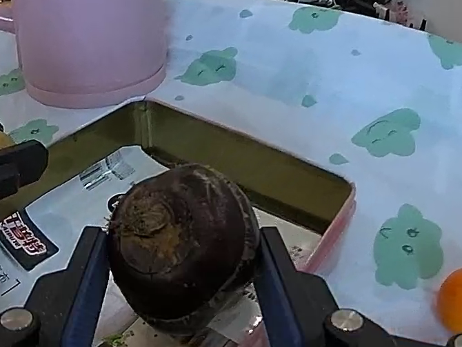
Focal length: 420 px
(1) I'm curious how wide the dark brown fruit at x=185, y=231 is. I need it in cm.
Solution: 4.2 cm
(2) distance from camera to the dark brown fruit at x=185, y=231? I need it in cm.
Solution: 10.2 cm
